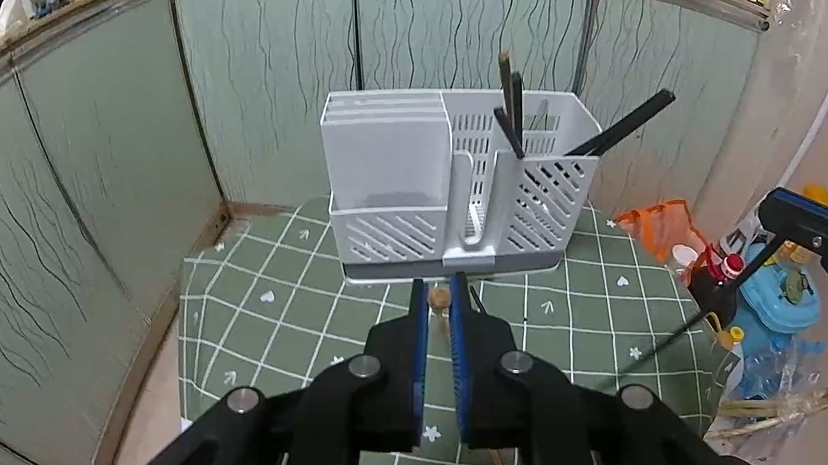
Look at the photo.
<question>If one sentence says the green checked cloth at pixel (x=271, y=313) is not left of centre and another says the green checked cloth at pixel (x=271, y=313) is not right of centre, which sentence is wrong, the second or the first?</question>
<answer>The first.</answer>
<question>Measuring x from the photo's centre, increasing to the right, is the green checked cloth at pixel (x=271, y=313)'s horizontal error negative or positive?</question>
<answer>Negative.</answer>
